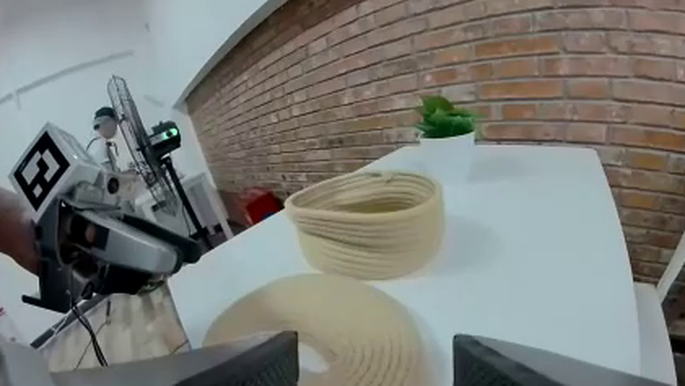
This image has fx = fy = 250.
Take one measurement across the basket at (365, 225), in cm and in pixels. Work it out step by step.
True span ~ 17.9 cm
Edge pixels: (295, 225), (443, 225)
Span in the image = 443 - 295 = 148 px
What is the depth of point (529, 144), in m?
0.635
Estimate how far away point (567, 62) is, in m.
0.477
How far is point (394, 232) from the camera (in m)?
0.245
